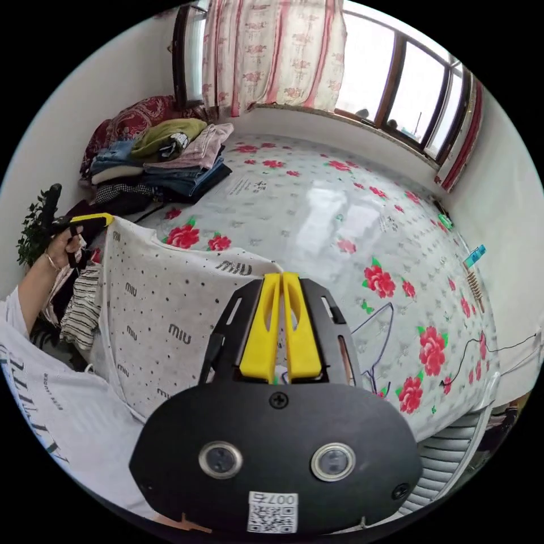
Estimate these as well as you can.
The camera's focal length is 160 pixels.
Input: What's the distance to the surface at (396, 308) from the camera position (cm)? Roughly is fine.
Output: 46 cm from the camera.
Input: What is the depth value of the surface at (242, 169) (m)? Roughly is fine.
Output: That's 0.84 m.
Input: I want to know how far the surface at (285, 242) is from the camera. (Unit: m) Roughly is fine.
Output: Maybe 0.55 m.
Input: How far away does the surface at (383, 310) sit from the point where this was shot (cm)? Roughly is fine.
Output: Estimated at 45 cm.
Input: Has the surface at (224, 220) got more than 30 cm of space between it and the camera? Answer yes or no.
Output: yes
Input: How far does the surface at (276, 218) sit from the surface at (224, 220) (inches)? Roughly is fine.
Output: It's about 8 in.
